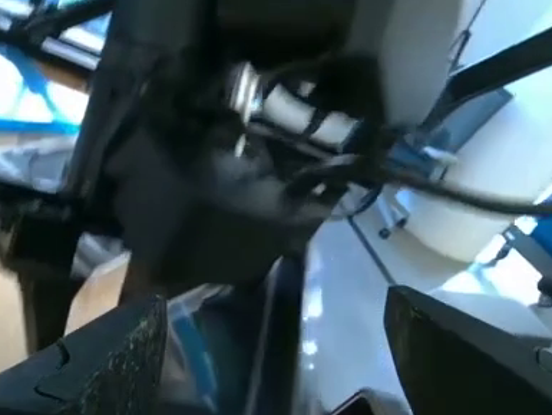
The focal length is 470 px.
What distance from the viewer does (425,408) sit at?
0.089 m

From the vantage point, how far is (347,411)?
0.246m

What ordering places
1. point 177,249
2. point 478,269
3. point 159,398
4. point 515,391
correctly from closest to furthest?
point 515,391, point 177,249, point 159,398, point 478,269

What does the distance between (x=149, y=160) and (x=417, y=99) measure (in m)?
0.089

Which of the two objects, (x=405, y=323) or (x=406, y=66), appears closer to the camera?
(x=405, y=323)

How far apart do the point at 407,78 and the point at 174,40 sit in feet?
0.255

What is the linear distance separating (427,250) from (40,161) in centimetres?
269.6

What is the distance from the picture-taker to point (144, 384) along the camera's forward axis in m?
0.084

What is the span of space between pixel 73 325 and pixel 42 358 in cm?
19.7

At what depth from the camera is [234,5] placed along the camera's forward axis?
0.149 m

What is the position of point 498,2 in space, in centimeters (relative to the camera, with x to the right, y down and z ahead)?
(89.9, -83.7, 203.8)

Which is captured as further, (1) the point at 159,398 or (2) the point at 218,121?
(1) the point at 159,398

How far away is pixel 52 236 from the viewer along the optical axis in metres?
0.159

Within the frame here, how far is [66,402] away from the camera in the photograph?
0.177 ft

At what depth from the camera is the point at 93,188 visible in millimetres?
168

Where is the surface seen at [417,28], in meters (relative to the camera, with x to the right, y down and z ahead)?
(0.041, -0.053, 0.145)

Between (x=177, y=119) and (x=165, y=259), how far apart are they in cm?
4.9

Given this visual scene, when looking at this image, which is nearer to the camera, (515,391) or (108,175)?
(515,391)

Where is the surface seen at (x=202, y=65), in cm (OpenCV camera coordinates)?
(-2.6, -5.0, 16.2)

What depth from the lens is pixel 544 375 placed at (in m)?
0.067

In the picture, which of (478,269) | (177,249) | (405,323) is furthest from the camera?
(478,269)

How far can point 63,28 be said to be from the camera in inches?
17.89

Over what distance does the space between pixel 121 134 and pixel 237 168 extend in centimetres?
4.4
